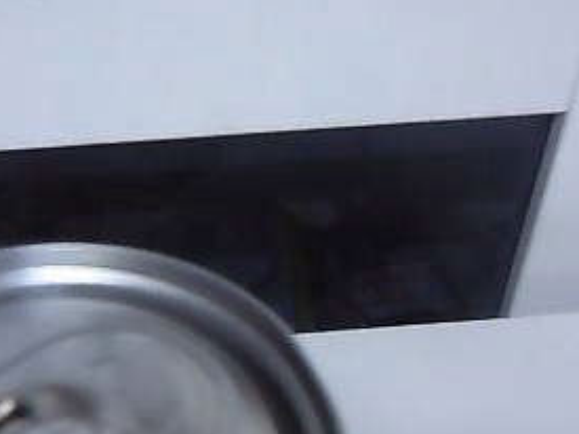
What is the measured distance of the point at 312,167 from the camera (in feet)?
0.89

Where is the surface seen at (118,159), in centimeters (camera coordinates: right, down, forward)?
(-4.6, -1.6, 25.3)

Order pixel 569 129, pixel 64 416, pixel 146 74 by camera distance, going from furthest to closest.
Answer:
pixel 569 129 > pixel 146 74 > pixel 64 416

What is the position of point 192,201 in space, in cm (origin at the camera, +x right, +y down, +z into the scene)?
(-2.7, -0.4, 26.8)

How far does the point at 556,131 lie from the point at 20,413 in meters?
0.22

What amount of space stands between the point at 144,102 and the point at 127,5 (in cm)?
2.7

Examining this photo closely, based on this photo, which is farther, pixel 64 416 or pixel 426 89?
pixel 426 89

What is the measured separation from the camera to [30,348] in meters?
0.09

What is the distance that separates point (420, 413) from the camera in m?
0.24

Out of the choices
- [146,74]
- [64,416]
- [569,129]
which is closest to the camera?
[64,416]

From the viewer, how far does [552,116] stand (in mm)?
279

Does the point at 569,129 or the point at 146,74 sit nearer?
the point at 146,74

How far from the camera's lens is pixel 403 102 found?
0.26 meters

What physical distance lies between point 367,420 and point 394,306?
0.08 metres

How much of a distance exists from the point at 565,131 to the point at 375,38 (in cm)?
6.9

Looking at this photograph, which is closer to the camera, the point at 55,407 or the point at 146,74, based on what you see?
the point at 55,407

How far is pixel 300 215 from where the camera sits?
11.04 inches

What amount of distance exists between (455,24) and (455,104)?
0.080 feet

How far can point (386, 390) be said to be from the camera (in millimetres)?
244

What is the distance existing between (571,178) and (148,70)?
132 mm

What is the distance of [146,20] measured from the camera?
0.754 ft

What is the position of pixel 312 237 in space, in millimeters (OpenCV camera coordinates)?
(7, 6, 287)

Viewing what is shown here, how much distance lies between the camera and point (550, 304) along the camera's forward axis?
325 mm
